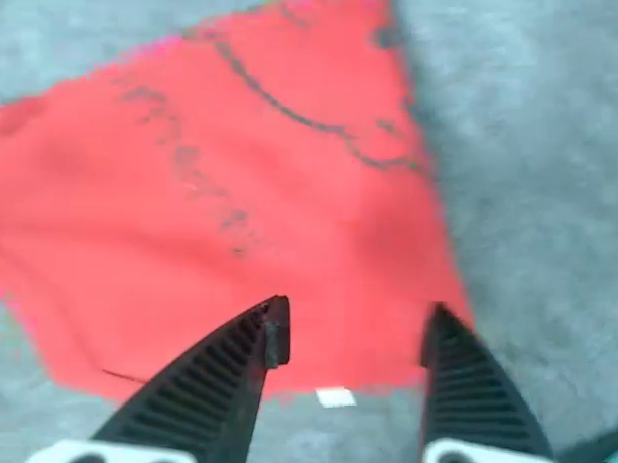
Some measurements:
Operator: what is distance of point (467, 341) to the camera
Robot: 4.1in
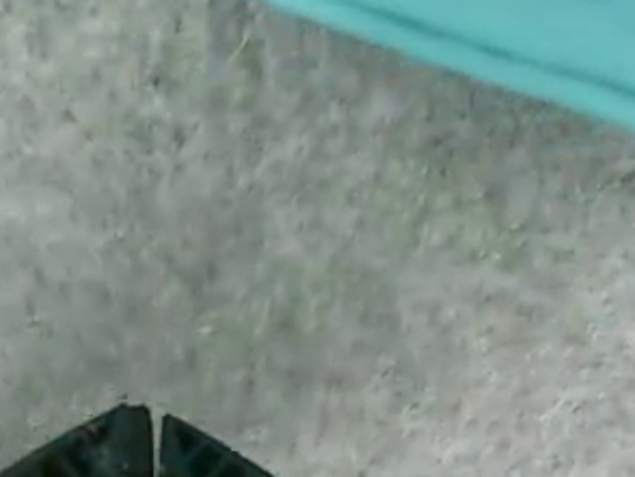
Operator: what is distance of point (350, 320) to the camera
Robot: 8.9in
